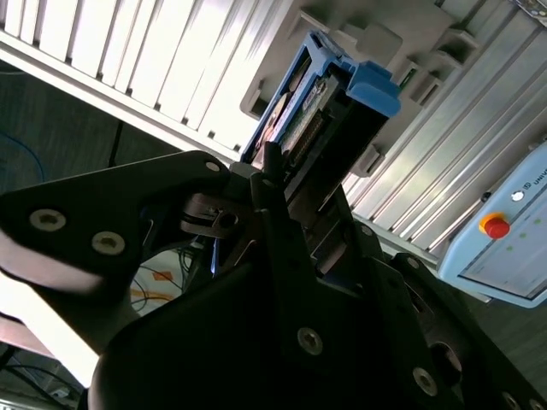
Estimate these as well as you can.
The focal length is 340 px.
Before I do anything, I need to know how wide the red button is.
[A] 230 millimeters [B] 36 millimeters [C] 67 millimeters [D] 124 millimeters
[B]

